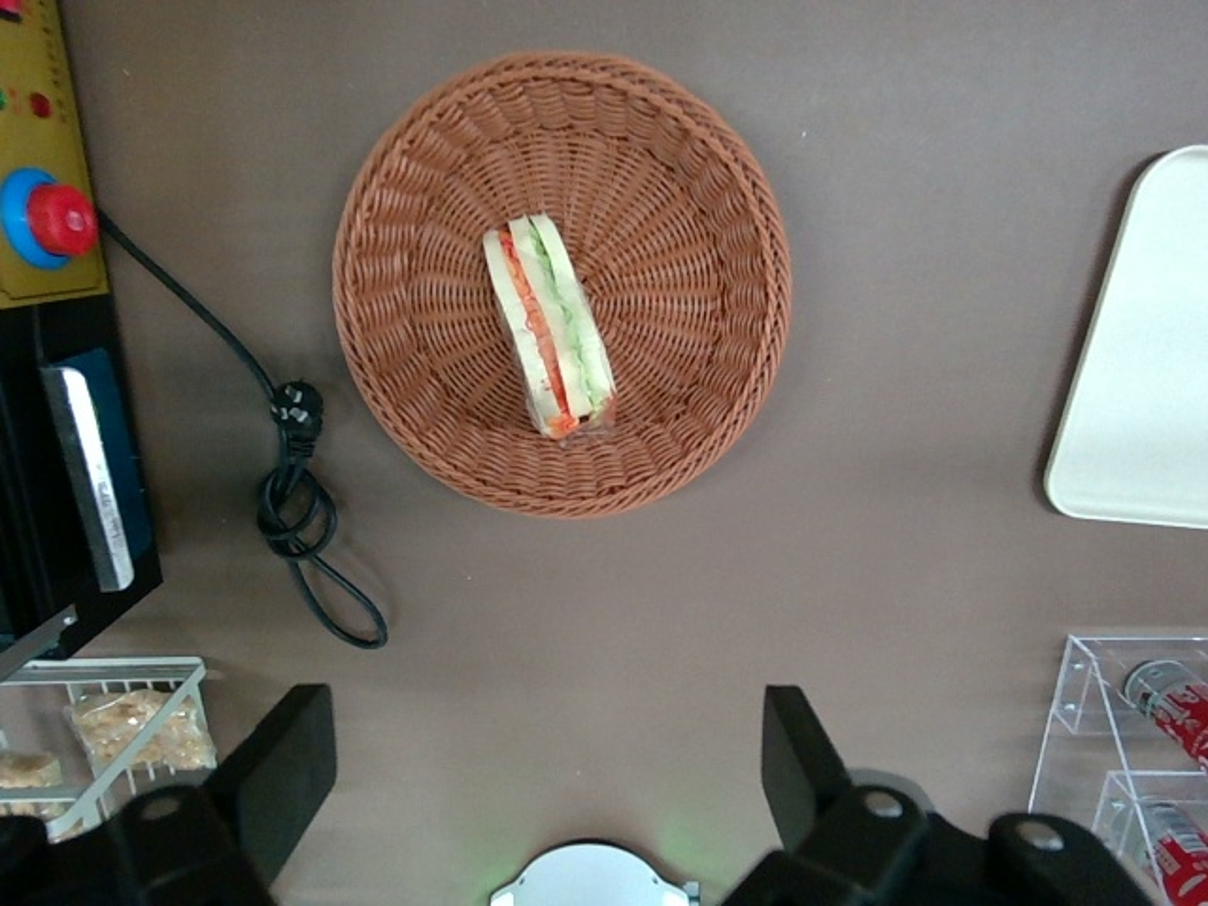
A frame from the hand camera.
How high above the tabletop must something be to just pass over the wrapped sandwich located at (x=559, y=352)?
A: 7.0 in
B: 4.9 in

B

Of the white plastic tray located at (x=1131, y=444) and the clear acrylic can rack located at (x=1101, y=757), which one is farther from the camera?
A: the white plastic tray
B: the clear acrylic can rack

B

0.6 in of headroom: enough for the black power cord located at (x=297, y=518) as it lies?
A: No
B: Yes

A

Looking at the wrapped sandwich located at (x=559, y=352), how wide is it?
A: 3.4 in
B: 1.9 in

B

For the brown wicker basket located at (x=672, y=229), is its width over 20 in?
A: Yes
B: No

B

